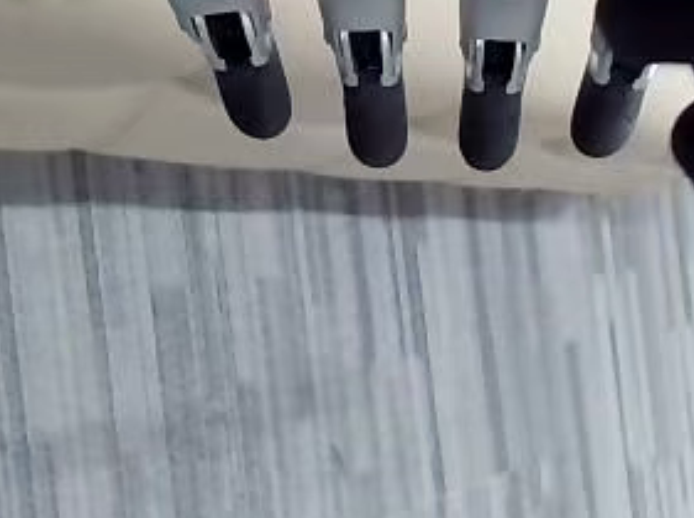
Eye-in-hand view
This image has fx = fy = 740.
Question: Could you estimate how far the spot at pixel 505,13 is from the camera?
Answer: 130 millimetres

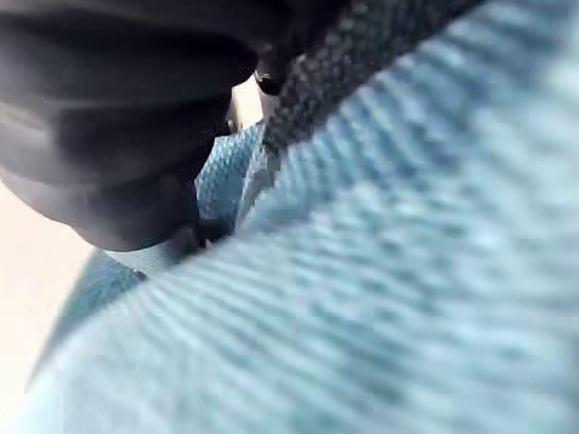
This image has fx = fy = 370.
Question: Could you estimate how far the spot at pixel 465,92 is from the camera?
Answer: 60 millimetres

